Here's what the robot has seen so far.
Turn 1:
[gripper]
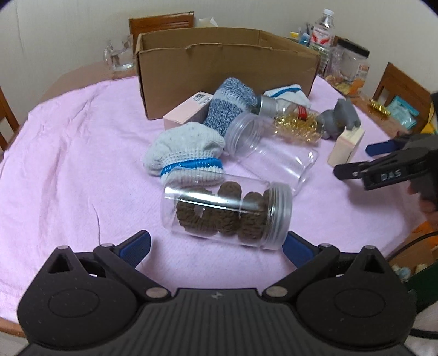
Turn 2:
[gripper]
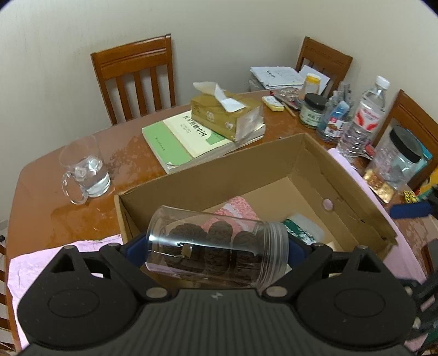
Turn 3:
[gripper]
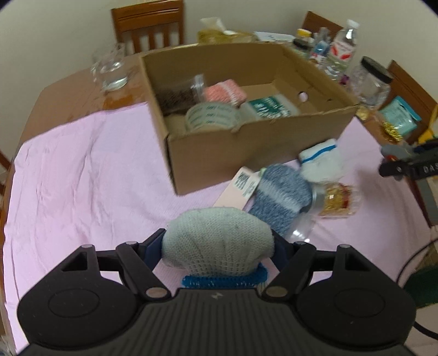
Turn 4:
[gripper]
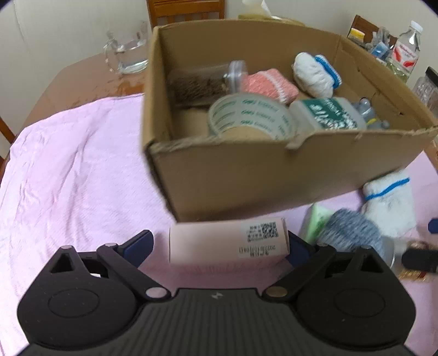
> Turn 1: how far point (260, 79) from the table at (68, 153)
30.1 centimeters
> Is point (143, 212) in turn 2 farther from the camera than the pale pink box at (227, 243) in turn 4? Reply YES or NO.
YES
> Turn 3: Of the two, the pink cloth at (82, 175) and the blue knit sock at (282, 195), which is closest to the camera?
The blue knit sock
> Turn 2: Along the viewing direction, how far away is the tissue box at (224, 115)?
36.9 centimeters
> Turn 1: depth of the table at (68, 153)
22.7 centimeters
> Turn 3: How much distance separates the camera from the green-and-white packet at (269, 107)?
30.5 centimeters
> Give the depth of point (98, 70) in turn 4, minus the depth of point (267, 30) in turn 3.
-72.6 centimeters
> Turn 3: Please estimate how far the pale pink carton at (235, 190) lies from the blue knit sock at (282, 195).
5.2 centimeters
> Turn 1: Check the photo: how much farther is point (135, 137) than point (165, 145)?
5.9 centimeters
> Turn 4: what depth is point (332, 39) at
22.6 centimeters
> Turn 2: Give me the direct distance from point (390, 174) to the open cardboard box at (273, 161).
28.0 centimeters
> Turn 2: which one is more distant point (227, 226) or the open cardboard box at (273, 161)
The open cardboard box at (273, 161)
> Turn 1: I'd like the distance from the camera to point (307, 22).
107.0 centimeters
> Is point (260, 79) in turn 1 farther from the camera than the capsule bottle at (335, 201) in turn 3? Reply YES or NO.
YES
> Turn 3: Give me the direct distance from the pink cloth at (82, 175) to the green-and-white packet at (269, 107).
31.2 centimeters
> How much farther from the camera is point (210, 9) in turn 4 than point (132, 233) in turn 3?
50.0 centimeters
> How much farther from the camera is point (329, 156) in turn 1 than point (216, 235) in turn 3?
11.6 centimeters
